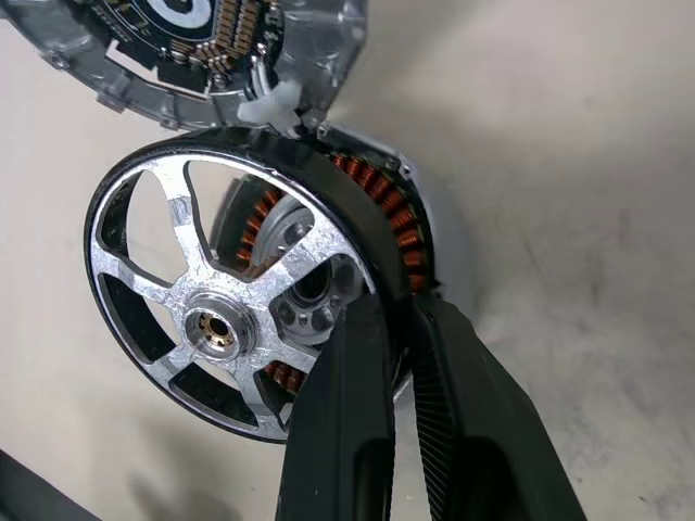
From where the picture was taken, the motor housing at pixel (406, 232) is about 12 centimetres away.
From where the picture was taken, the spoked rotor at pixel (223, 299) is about 10 centimetres away.
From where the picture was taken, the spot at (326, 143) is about 11 centimetres away.
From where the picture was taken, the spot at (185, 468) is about 22 centimetres away.
